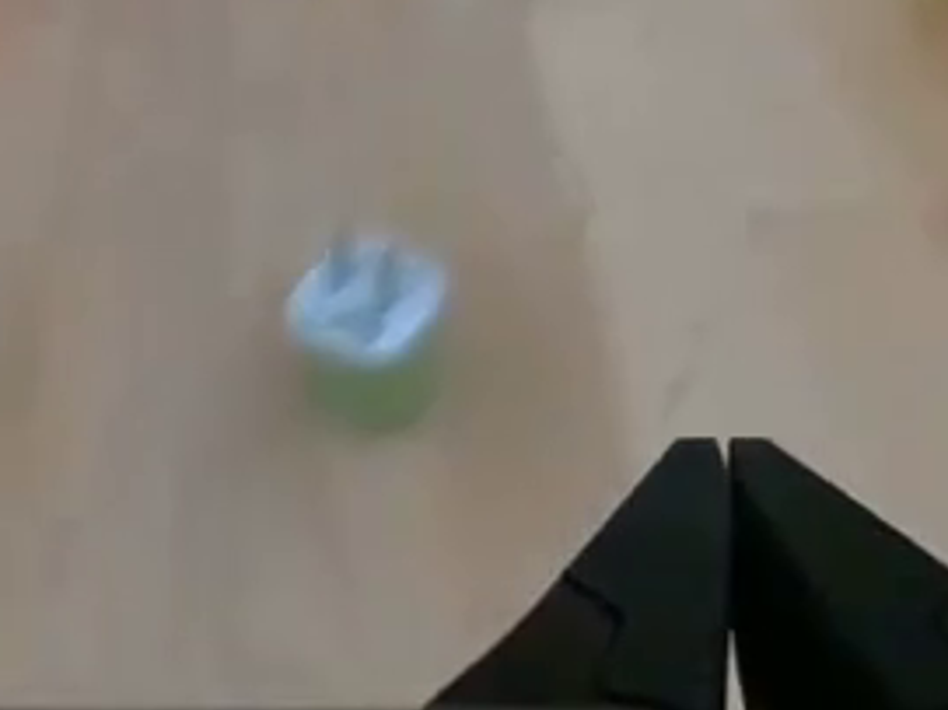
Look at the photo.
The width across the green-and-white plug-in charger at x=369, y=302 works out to 3.3 cm.
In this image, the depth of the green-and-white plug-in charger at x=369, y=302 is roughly 25.9 cm.
